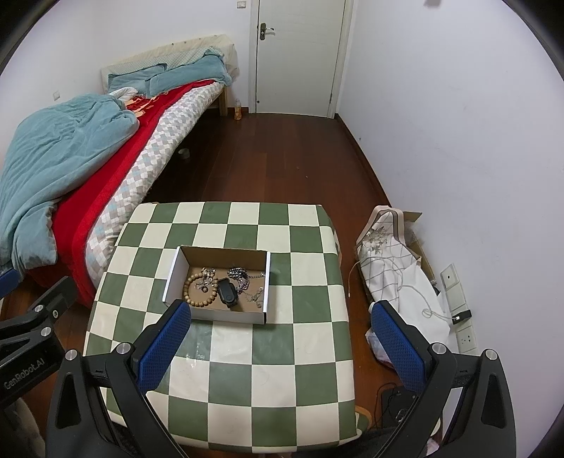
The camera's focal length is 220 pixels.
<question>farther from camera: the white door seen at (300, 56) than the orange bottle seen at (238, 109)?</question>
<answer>No</answer>
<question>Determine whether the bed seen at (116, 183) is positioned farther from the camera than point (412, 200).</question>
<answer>No</answer>
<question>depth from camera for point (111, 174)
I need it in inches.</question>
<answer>22 inches</answer>
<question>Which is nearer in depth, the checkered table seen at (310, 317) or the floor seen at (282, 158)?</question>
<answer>The checkered table</answer>
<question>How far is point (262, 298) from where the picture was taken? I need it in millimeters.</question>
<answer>412 millimeters</answer>
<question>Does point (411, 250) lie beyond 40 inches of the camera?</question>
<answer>No</answer>
